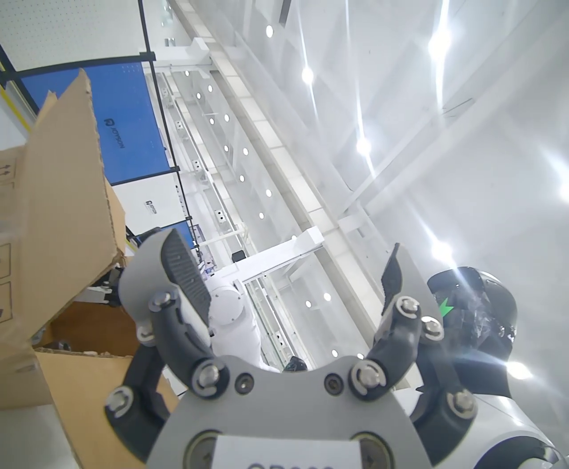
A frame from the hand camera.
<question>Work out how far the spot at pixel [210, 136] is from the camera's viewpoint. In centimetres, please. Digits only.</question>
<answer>667.3</answer>
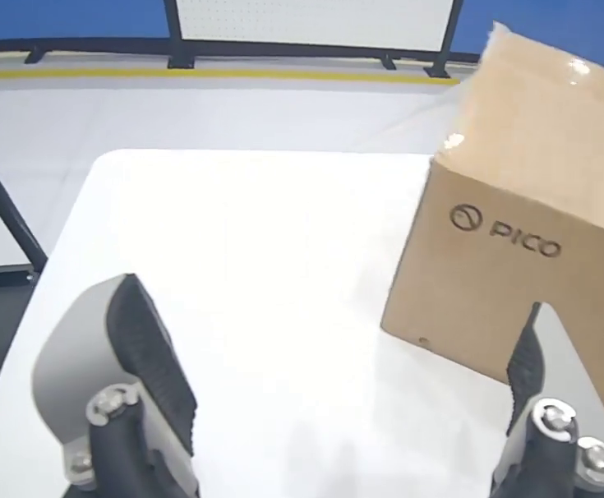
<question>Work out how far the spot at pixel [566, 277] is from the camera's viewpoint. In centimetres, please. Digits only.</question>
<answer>20.8</answer>
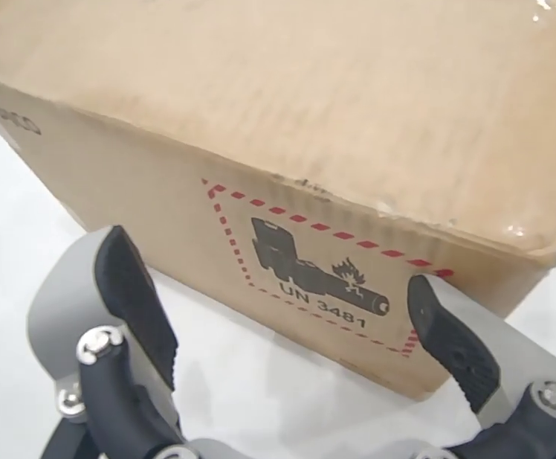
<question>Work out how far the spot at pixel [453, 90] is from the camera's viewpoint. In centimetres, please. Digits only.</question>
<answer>10.3</answer>
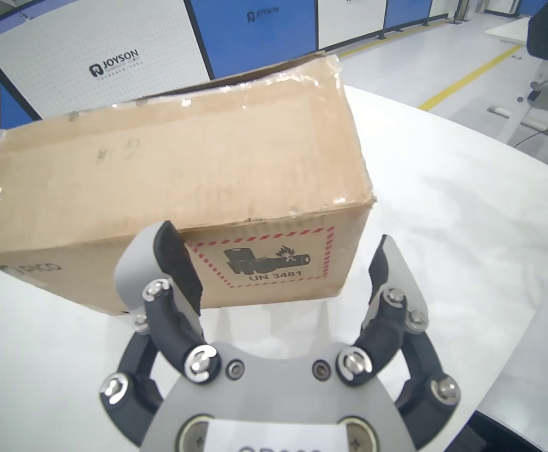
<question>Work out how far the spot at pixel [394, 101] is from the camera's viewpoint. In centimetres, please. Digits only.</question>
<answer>49.2</answer>
